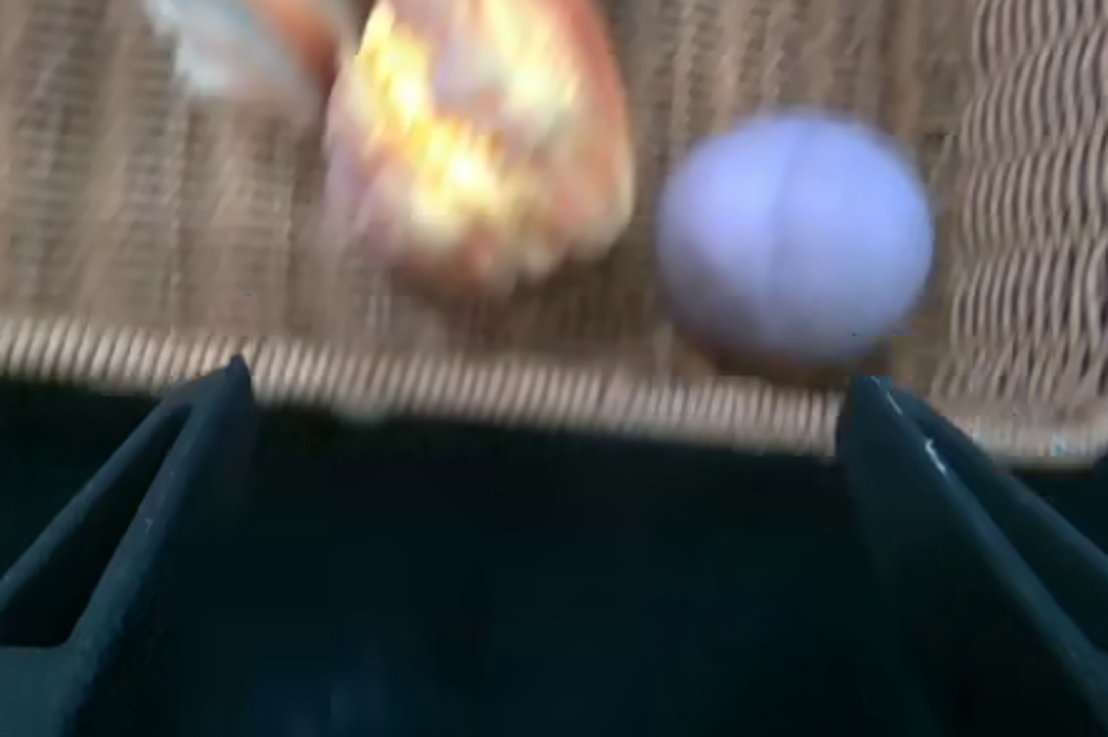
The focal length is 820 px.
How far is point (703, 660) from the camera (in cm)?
24.5
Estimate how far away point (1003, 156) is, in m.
0.24
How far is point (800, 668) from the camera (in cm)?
25.0
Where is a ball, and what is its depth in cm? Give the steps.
Location: (795, 211)
Endpoints: (658, 239), (933, 239)
Span in pixels = 933 − 658 = 275 px
Actual span ≈ 6.6 cm
Distance = focal length × actual span ÷ span in pixels = 820 × 6.6 ÷ 275 = 19.7 cm
